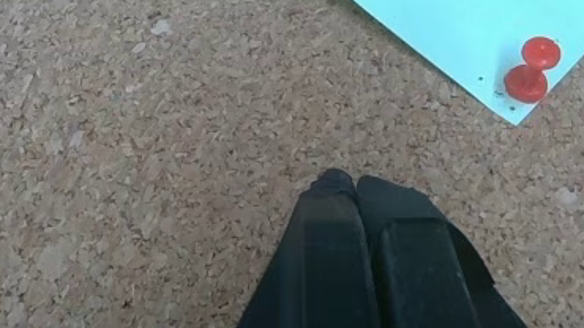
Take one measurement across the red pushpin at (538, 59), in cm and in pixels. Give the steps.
True span ~ 1.3 cm
Edge pixels: (518, 100), (549, 38)
Apparent span = sqrt((549 - 518)**2 + (100 - 38)**2) = 69 px
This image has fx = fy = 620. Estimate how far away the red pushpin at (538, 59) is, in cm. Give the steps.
Distance from the camera = focal length * true span / apparent span = 620 * 1.3 / 69 = 11.7 cm
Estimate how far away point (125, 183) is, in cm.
10.8
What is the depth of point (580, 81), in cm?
12.5
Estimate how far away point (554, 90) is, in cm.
12.4
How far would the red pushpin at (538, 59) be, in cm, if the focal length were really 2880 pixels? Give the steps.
Distance from the camera = focal length * true span / apparent span = 2880 * 1.3 / 69 = 54.3 cm
